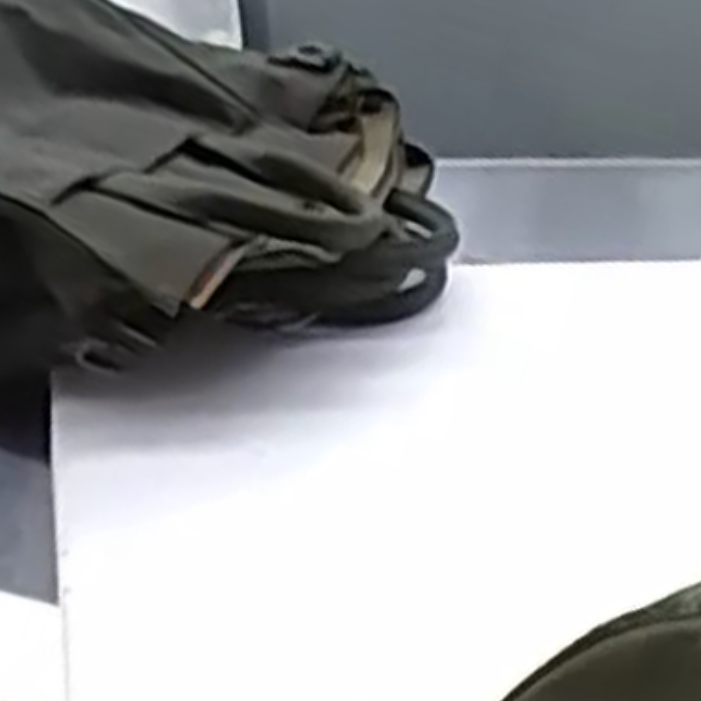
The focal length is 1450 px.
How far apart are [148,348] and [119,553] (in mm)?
86

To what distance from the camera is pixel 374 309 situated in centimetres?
70.0

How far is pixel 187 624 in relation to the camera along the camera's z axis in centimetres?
62.1

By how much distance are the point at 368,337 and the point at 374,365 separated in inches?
0.98

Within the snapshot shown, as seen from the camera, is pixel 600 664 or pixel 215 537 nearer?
pixel 600 664

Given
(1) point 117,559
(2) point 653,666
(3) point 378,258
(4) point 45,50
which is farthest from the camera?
(4) point 45,50

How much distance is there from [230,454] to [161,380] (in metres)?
0.052

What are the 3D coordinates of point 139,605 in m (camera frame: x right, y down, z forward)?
(-0.090, 0.108, 0.607)

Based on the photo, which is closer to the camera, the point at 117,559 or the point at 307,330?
the point at 117,559

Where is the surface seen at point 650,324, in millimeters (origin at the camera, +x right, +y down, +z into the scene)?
(158, -12, 797)

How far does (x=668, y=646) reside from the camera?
0.726ft

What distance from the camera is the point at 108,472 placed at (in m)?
0.593

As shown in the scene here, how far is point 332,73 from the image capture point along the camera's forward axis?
31.26 inches

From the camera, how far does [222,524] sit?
0.603 meters

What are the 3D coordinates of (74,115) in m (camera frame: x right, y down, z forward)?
(-0.131, -0.110, 0.696)

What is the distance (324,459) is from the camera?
0.618 m

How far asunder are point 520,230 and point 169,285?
42.5 centimetres

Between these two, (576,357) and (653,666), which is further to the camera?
(576,357)

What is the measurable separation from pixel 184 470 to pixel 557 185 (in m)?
0.438

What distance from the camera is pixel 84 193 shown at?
1.987 feet

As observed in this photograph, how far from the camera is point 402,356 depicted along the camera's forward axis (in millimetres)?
669

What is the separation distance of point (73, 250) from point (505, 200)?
0.431m

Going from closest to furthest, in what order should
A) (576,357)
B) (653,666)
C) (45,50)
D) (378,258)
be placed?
(653,666) < (378,258) < (45,50) < (576,357)
